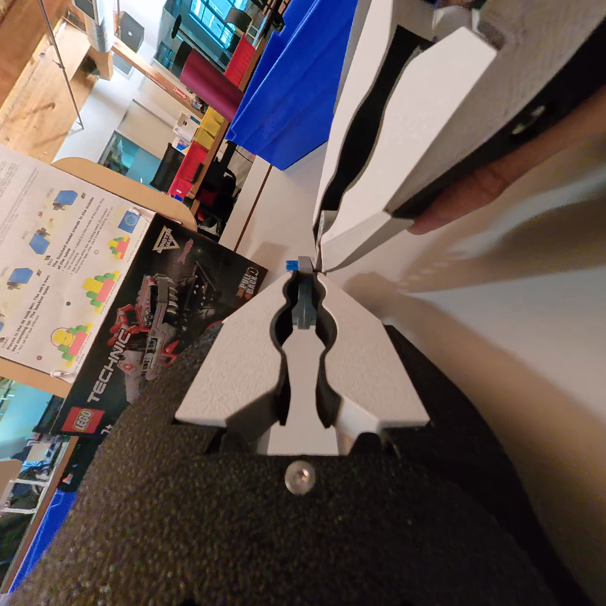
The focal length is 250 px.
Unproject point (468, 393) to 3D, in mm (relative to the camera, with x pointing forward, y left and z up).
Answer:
(116, -76, -41)

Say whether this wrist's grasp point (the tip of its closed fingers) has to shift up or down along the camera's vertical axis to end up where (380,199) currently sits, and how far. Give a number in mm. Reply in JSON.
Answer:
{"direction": "up", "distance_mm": 20}

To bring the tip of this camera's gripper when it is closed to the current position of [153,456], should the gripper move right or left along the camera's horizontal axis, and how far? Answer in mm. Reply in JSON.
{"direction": "left", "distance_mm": 34}

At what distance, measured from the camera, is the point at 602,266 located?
98 millimetres

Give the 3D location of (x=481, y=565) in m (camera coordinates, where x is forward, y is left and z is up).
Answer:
(0.040, -0.028, -0.041)

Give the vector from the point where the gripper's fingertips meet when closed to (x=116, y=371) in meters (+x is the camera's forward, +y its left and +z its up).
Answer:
(0.130, 0.207, -0.091)

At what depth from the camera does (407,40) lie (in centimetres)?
7.8

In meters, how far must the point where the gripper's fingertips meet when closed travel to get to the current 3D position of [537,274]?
0.11

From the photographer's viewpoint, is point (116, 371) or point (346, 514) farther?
point (116, 371)

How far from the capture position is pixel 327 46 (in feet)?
0.74

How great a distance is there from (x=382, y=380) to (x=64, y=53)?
7619 mm

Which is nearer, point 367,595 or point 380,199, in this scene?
point 367,595

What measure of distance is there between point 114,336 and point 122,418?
26.1 cm

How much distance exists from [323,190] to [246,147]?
36.2 cm

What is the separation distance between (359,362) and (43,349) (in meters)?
0.49

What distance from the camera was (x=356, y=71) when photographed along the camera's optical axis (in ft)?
0.31

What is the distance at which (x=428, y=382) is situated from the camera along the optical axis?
0.244ft

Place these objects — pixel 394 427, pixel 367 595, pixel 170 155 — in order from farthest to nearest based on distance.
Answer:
pixel 170 155
pixel 394 427
pixel 367 595

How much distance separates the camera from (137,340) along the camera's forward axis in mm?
284

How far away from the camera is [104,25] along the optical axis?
400.2 centimetres

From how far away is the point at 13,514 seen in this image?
1451 mm

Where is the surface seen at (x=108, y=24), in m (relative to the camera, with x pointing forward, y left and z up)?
(4.097, 3.136, 4.484)

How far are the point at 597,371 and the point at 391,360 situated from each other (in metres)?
0.08

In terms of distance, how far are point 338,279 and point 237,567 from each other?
19.5 cm

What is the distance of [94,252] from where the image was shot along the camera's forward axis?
388mm

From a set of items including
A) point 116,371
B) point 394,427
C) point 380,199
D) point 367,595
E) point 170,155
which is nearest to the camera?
point 367,595
